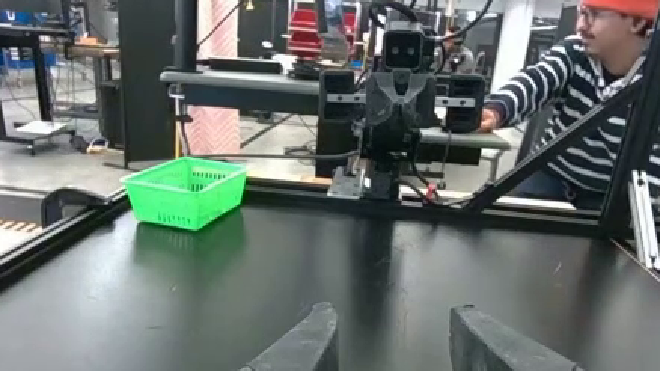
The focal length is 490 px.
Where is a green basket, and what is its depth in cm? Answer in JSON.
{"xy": [183, 192], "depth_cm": 59.6}
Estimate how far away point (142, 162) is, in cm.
353.6
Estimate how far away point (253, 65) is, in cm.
125.7
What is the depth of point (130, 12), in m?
3.170
